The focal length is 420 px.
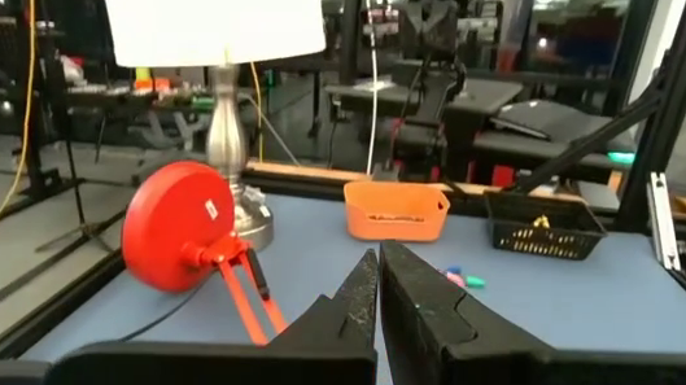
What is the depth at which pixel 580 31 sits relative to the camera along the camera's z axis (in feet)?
11.195

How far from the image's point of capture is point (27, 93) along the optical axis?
1.974m

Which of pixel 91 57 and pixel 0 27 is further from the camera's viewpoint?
pixel 91 57

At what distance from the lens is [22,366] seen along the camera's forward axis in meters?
0.325

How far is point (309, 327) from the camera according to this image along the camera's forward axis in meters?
0.062

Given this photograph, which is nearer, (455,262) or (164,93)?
(455,262)

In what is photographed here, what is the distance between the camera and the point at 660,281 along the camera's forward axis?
58.2 cm

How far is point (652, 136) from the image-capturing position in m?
0.673

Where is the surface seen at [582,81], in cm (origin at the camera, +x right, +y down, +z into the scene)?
(197.6, -92.1, 350.6)

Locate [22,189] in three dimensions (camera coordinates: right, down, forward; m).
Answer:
(-2.204, -0.017, 2.773)

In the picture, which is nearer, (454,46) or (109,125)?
(454,46)

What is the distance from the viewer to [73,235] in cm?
227.9

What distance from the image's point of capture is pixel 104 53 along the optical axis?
3155 mm

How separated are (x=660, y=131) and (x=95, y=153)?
3945mm

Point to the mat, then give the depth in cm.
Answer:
[310,254], 58.5 cm

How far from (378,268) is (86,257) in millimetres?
2416

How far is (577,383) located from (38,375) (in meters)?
0.414

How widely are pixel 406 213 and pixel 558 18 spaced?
3464mm
